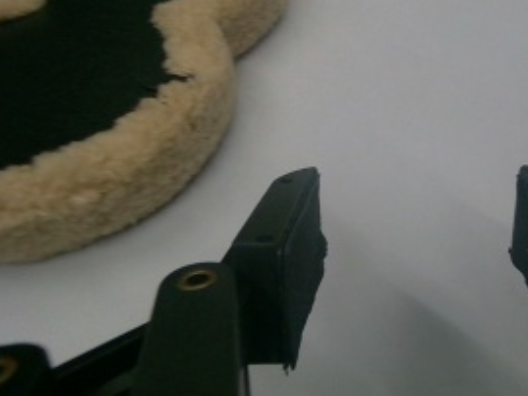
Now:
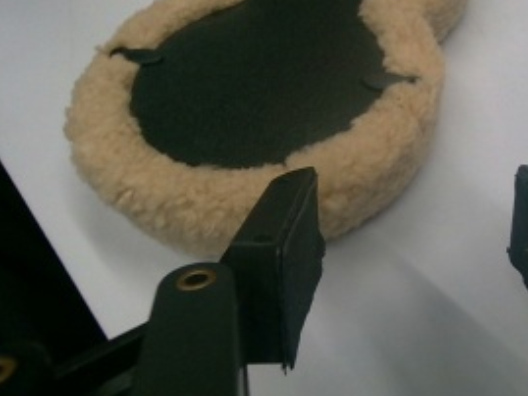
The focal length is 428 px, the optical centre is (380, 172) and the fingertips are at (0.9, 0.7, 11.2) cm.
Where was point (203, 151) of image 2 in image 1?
out of view
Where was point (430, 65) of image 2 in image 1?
[207, 65]
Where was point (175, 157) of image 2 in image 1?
out of view
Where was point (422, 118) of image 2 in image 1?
[189, 113]
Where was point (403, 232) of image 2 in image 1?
[194, 224]
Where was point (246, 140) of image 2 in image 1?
[1, 144]
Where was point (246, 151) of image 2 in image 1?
out of view
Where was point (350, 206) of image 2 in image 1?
[106, 201]
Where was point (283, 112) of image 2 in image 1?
[49, 116]
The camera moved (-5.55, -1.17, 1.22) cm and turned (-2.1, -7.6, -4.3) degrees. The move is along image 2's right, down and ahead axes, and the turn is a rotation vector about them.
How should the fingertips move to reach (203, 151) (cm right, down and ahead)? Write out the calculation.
Same point in image 1: out of view, so can't triangulate
Estimated depth ~ 12.9 cm
Right of the camera = (x - centre x) * depth / focal length = (203 - 380) * 12.9 / 428 = -5.3 cm
Down from the camera = (y - centre y) * depth / focal length = (151 - 172) * 12.9 / 428 = -0.6 cm
Offset = (right, down, depth) - fingertips = (-5.3, -0.6, 12.9) - (0.9, 0.7, 11.2) = (-6.2, -1.3, 1.7) cm
Is that point where the fingertips would close? no
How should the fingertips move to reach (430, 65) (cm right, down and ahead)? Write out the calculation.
Same point in image 1: (207, 65)
Lens distortion: small
Without the rotation = (207, 65) rotated by (2.1, 7.6, 4.3) degrees = (277, 43)
Shift in x = 277 - 430 = -153 px
Pixels from centre = 277 - 380 = -103 px
Depth = (focal length * move right - pixels from centre * move ahead) / shift = (428 * (-5.55) - (-103) * 1.22) / (-153) = (-2375.4 - (-125.66)) / (-153) = -2249.74 / (-153) = 14.7 cm
Right of the camera = (x - centre x) * depth / focal length = (430 - 380) * 14.7 / 428 = 1.7 cm
Down from the camera = (y - centre y) * depth / focal length = (65 - 172) * 14.7 / 428 = -3.7 cm
Offset = (right, down, depth) - fingertips = (1.7, -3.7, 14.7) - (0.9, 0.7, 11.2) = (0.8, -4.4, 3.5) cm
Is that point where the fingertips would close? no
